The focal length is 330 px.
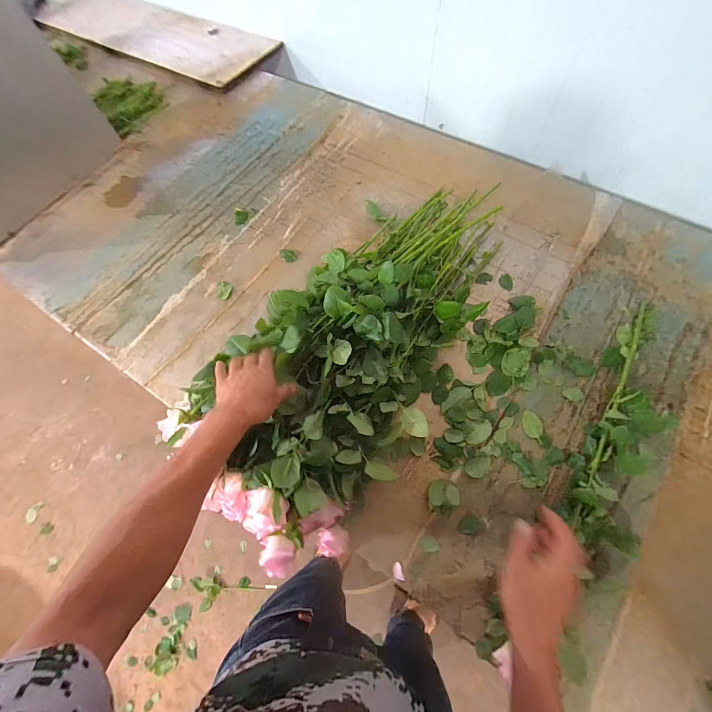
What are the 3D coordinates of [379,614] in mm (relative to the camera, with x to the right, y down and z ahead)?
(77, 867, 1108)

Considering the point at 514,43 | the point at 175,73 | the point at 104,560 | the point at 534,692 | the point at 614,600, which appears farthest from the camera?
the point at 175,73

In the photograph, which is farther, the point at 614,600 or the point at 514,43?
the point at 514,43

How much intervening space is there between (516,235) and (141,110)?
1098 millimetres

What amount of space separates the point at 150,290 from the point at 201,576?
3.341ft

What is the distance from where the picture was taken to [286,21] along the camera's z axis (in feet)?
3.815

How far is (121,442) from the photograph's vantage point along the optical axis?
4.738ft

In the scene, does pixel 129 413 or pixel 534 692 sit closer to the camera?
pixel 534 692

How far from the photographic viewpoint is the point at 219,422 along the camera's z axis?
1.328 ft

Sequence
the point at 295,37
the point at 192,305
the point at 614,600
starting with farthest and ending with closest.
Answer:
1. the point at 295,37
2. the point at 192,305
3. the point at 614,600

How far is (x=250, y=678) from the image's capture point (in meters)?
0.357

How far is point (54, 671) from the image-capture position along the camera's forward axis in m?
0.214

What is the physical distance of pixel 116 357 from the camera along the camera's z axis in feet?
2.300

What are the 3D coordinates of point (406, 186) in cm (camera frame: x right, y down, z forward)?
(12.9, -43.4, 84.4)

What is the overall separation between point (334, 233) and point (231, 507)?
619mm

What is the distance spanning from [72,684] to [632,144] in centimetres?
131.3

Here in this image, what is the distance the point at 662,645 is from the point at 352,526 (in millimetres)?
486

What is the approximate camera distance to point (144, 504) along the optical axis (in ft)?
1.092

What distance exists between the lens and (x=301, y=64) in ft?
3.926

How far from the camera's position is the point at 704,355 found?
0.636m

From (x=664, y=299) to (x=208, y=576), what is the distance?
1.534 meters

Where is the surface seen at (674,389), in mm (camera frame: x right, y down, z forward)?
(596, 63, 618)

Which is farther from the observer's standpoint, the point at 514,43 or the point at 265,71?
the point at 265,71
